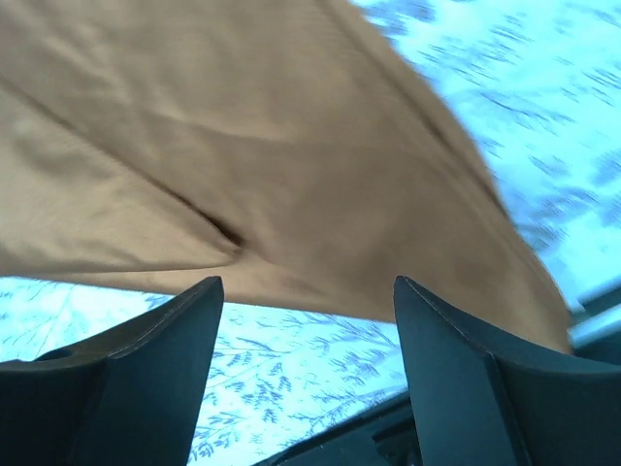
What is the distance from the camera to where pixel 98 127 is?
0.668 ft

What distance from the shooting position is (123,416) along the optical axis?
7.1 centimetres

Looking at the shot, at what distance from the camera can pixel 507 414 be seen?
0.205 ft

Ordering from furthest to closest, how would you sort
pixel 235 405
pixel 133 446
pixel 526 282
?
1. pixel 235 405
2. pixel 526 282
3. pixel 133 446

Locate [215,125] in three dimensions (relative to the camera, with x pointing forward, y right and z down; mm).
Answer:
(190, -47, -56)

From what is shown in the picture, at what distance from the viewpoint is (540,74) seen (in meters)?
0.152

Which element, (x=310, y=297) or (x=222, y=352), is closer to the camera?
(x=310, y=297)

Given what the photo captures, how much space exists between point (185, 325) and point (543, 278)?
0.573 feet

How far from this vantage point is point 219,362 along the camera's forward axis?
0.275 metres

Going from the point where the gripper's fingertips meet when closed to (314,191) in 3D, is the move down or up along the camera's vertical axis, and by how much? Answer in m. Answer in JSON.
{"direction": "up", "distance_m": 0.042}

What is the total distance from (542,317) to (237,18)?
21.3 cm

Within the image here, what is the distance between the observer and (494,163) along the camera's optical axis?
172mm

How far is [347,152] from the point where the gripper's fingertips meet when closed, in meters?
0.070

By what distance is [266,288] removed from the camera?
233 millimetres

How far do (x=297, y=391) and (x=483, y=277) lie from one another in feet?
0.506

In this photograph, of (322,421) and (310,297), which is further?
(322,421)

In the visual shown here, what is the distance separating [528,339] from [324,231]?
12.8 centimetres

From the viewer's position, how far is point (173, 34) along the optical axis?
0.568 feet

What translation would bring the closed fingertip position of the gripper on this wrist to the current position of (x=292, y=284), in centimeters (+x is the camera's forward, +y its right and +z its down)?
(7.9, -1.0, 0.9)

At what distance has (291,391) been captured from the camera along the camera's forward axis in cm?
27.5

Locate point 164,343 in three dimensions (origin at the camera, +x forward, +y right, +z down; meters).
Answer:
(0.090, -0.035, 0.025)

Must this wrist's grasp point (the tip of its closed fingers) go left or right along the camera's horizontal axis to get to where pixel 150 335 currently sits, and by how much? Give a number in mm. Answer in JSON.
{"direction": "left", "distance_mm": 36}

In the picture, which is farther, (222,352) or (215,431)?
(215,431)

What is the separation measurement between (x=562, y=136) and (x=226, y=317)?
210 millimetres

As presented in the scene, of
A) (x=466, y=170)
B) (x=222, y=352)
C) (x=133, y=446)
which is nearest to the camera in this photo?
(x=133, y=446)

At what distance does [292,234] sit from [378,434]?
172mm

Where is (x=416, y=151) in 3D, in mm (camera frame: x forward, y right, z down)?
(174, 48, -39)
